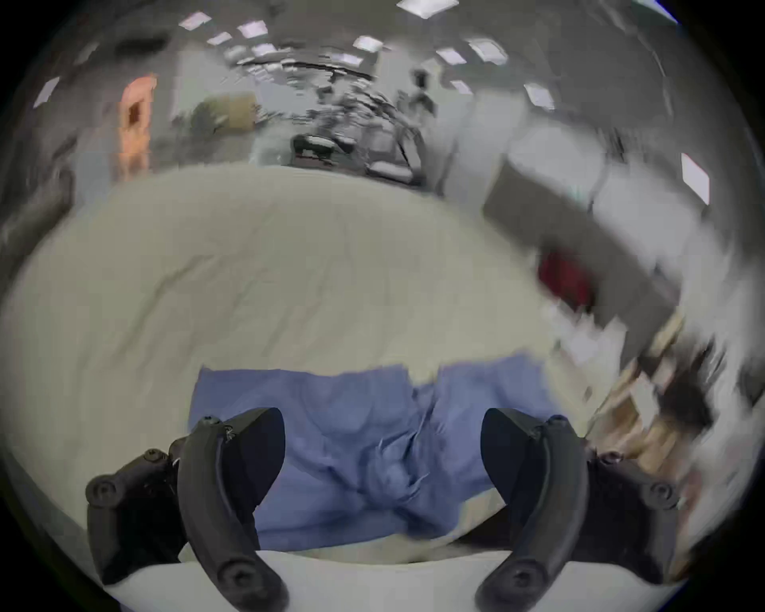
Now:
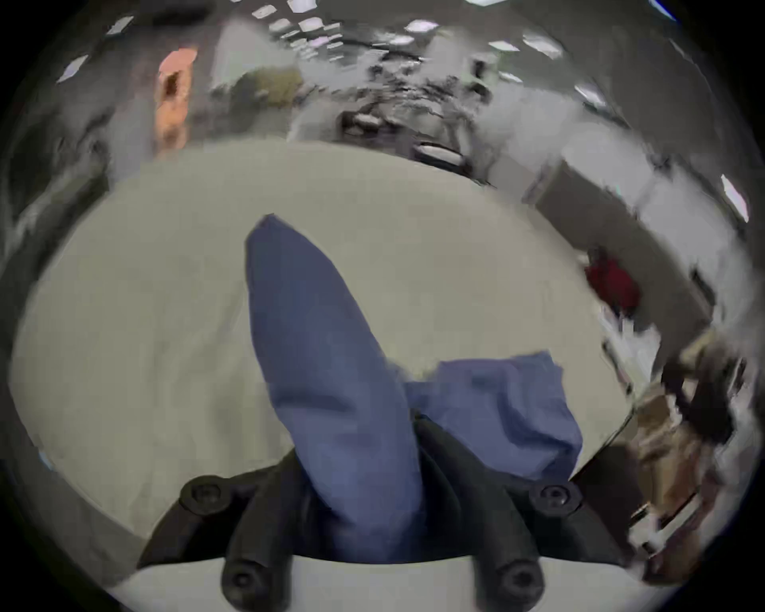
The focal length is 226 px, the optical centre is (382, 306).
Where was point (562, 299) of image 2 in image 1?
[504, 296]
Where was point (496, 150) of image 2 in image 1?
[447, 161]
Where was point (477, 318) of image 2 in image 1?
[391, 322]
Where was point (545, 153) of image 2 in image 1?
[495, 160]
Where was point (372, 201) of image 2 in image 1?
[297, 217]
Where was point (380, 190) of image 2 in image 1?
[308, 206]
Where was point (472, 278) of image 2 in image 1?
[391, 283]
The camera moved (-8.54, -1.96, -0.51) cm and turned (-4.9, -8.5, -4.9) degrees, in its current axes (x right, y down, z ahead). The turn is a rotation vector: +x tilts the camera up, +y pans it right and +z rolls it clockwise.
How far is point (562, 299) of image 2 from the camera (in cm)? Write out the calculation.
Match in image 1: (504, 296)
Lens distortion: too large to triangulate
Depth by eye ≈ 46.4 cm
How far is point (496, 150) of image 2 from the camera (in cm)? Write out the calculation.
Match in image 1: (447, 161)
Lens distortion: too large to triangulate
Depth by eye ≈ 255.2 cm
